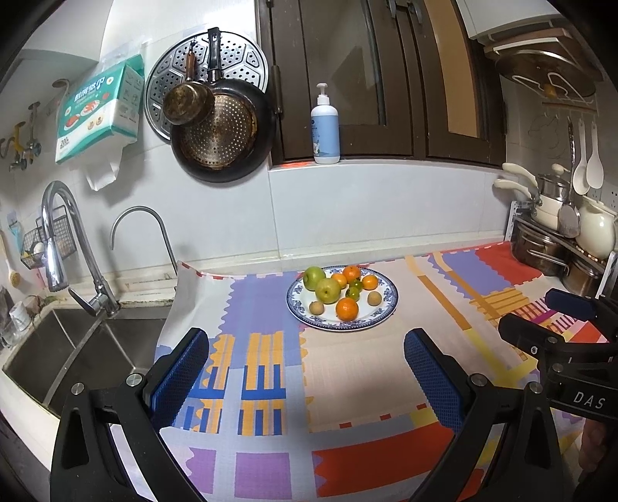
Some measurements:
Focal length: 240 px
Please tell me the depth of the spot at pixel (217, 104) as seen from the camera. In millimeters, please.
The distance between the lens and the spot at pixel (217, 104) is 355 mm.
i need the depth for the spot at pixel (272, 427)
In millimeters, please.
In camera coordinates, the spot at pixel (272, 427) has a depth of 236 mm.
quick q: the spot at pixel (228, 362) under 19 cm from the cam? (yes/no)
No
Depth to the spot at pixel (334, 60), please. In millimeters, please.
From the lens, the spot at pixel (334, 60) is about 425 mm away.
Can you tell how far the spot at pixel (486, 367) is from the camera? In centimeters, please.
Seen from the camera, the spot at pixel (486, 367) lies at a depth of 25.7 cm.
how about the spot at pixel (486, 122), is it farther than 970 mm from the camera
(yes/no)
No
